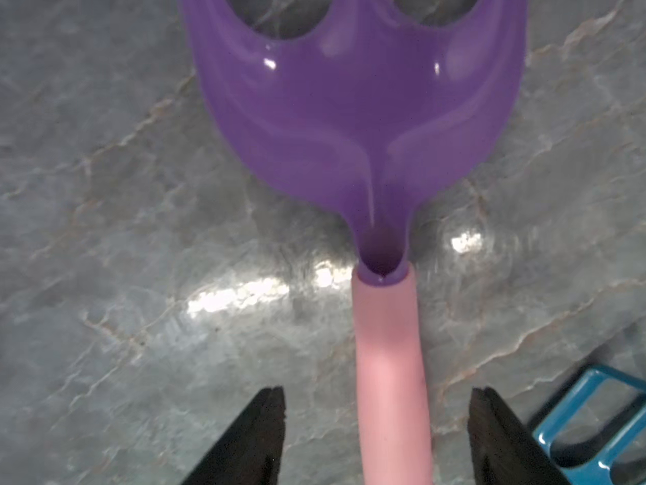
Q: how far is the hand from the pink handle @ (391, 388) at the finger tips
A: 7 millimetres
